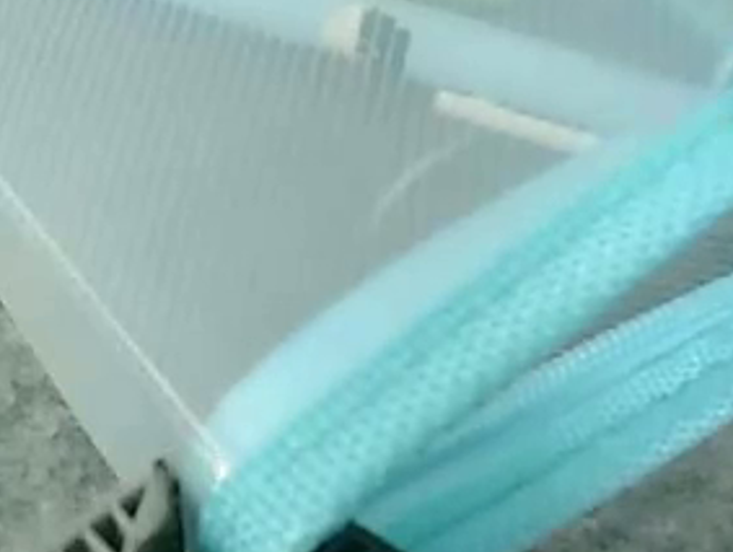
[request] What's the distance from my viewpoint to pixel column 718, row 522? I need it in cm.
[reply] 16.8
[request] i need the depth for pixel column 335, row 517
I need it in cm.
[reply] 11.5
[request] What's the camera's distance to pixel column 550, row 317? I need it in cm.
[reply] 12.2
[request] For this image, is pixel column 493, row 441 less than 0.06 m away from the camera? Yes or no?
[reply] No
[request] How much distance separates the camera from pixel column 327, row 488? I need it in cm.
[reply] 11.5
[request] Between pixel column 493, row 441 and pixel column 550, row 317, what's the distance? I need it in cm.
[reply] 2.6
